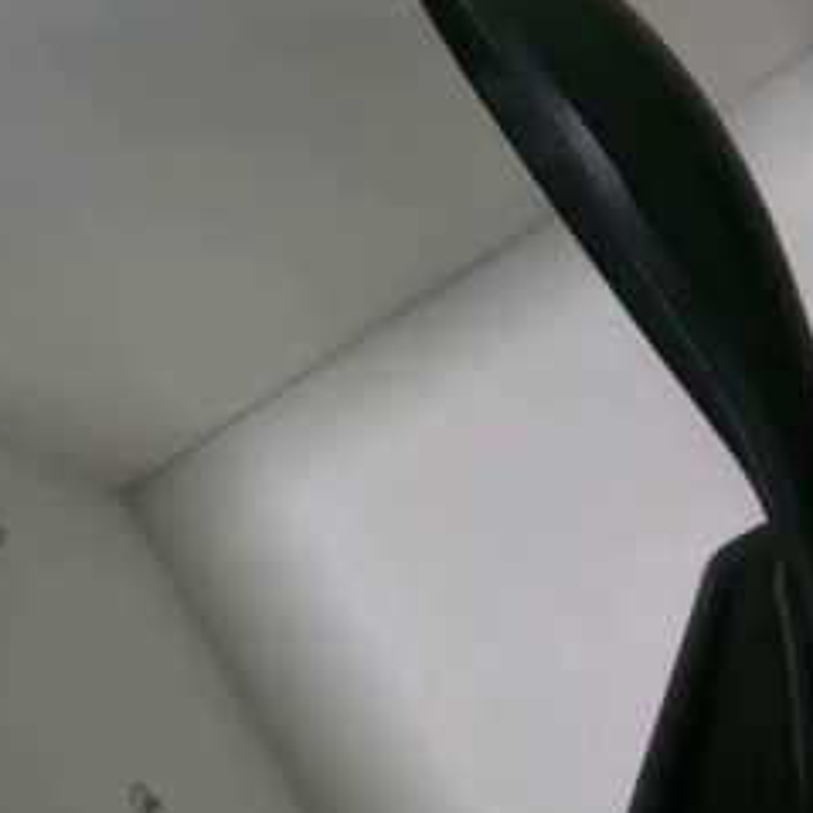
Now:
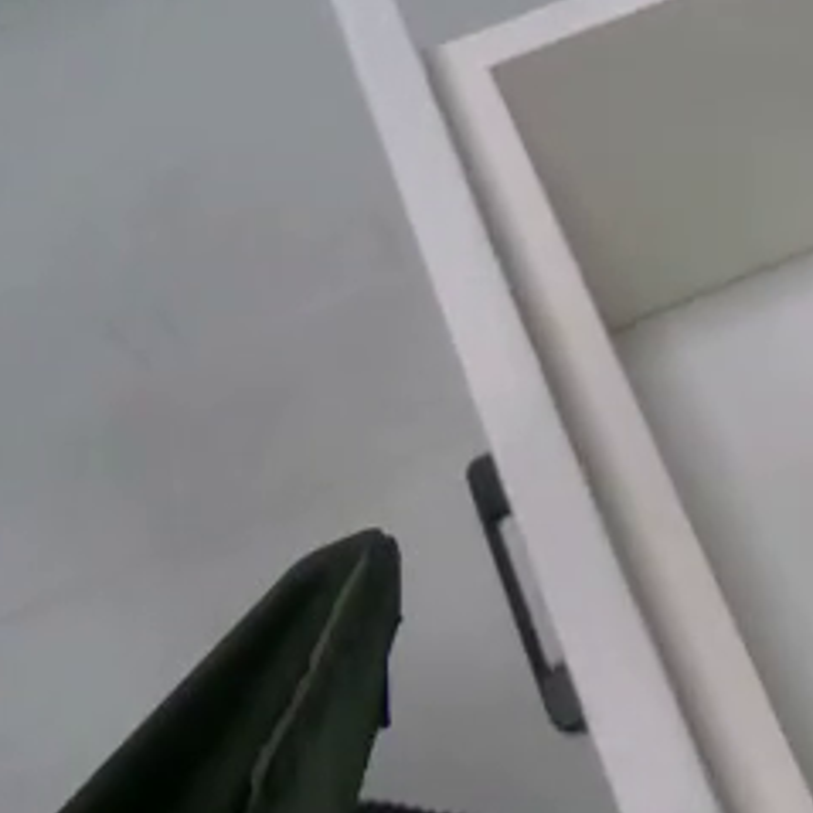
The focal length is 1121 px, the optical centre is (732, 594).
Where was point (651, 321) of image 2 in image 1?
[200, 457]
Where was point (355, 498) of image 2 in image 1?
out of view
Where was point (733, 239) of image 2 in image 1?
[292, 317]
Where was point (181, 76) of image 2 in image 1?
out of view
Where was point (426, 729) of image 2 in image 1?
hidden
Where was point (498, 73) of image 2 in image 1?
out of view
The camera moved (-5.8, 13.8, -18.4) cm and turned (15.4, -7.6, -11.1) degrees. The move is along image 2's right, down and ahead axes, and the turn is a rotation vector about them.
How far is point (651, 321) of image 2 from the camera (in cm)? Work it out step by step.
Match in image 1: (200, 457)
Lens distortion: small
Without the rotation = (200, 457) rotated by (-15.4, 7.6, 11.1) degrees = (381, 677)
Parallax in y = 677 − 321 = 356 px
Pixels from centre = 677 − 594 = 83 px
Depth = (focal length × move down − pixels from centre × move ahead) ÷ parallax = (1121 × 13.8 − 83 × (-18.4)) ÷ 356 = (15469.8 − (-1527.2)) ÷ 356 = 16997 ÷ 356 = 47.7 cm
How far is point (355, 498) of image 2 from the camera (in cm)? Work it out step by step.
Match in image 1: out of view, so can't triangulate
Depth ≈ 94.4 cm
